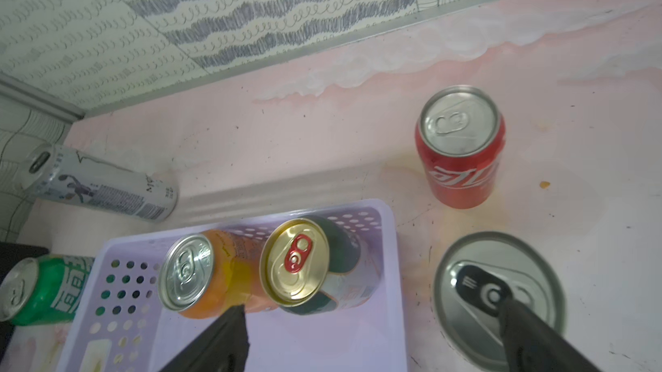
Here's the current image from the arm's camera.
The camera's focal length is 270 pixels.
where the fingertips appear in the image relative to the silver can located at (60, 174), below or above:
below
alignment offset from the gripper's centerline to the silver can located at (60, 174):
left 33.6 cm, down 5.4 cm
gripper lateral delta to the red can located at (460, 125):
right 6.0 cm
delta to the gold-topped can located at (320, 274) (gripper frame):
left 3.5 cm, down 5.5 cm, forward 6.8 cm
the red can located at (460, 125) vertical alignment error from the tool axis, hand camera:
up 2.4 cm
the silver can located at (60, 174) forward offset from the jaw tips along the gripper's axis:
19.0 cm
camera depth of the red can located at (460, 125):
19.0 cm
